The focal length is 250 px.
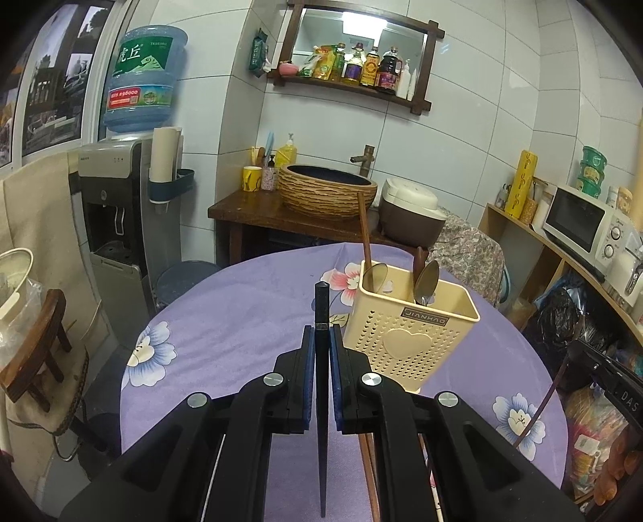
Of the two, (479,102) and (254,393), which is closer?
(254,393)

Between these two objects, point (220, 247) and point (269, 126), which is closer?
point (220, 247)

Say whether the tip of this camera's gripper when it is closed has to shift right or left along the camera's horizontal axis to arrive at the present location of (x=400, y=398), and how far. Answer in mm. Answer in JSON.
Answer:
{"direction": "right", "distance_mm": 24}

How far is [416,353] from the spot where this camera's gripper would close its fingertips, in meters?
0.18

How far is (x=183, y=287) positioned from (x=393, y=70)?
1.21 meters

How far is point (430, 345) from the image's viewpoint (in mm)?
251

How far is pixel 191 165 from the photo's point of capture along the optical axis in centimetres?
75.9

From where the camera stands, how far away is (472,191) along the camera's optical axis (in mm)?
1106

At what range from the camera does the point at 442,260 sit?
813 mm

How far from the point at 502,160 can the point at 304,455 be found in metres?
1.51

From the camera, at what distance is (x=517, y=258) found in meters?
1.03

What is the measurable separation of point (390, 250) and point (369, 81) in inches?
30.71

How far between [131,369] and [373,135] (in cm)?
120.9

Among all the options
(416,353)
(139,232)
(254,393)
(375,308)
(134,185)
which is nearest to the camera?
(254,393)

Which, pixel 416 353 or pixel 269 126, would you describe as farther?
pixel 269 126

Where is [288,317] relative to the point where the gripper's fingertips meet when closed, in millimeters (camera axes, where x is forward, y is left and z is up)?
(264, 54, -43)

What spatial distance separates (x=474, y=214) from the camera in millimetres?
1169

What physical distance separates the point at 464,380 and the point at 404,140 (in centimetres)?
107.2

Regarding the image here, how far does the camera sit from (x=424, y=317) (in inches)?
9.14

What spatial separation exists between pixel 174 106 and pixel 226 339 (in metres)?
0.87

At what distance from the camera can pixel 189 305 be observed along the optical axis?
359 mm

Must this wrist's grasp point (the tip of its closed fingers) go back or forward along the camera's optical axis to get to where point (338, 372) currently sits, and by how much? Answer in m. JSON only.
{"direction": "back", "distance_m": 0.049}

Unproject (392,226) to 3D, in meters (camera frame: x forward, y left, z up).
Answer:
(0.779, -0.228, 0.139)

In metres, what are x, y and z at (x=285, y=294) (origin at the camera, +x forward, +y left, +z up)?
(0.441, 0.067, -0.046)

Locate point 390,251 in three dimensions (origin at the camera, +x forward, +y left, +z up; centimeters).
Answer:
(66.1, -18.6, 4.8)

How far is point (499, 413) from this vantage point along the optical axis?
10.61 inches

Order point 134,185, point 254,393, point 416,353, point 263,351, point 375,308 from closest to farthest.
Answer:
point 254,393, point 375,308, point 416,353, point 263,351, point 134,185
